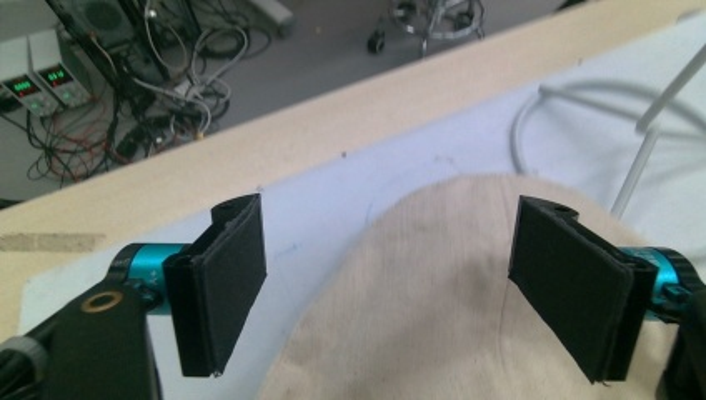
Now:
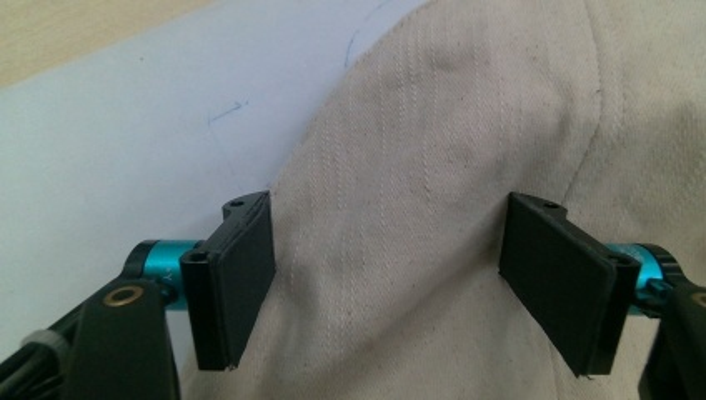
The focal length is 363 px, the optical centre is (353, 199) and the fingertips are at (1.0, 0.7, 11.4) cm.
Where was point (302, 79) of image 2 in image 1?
[337, 229]
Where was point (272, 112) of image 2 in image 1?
[316, 251]
